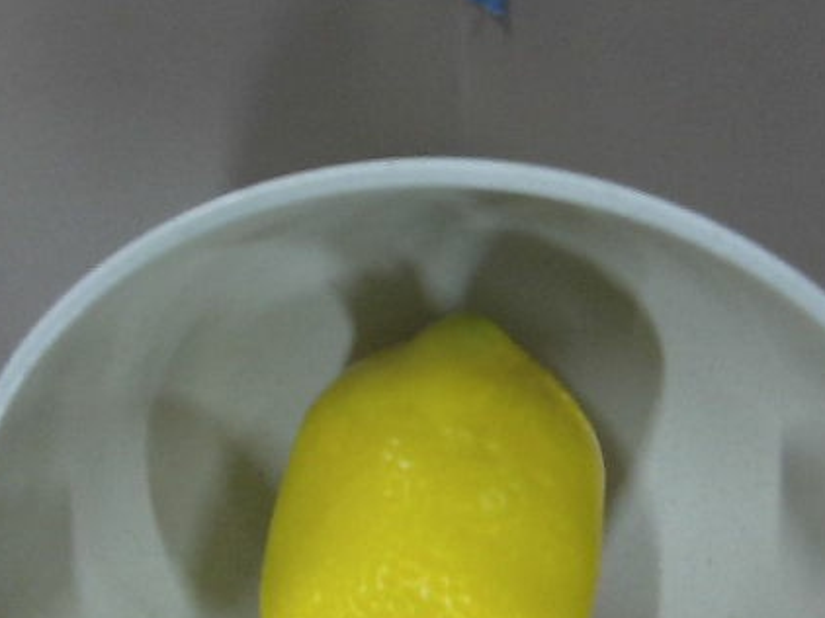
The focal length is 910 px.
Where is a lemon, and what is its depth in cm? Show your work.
Position in the image: (433, 542)
Edges: (270, 523), (596, 578)
Apparent size = sqrt((596 - 270)^2 + (578 - 523)^2) = 331 px
Actual size: about 5.7 cm
Distance = focal length * actual size / apparent size = 910 * 5.7 / 331 = 15.7 cm
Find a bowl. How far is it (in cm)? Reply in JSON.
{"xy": [788, 493], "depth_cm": 16.5}
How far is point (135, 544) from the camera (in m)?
0.175
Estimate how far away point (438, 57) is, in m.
0.171
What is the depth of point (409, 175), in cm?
11.0
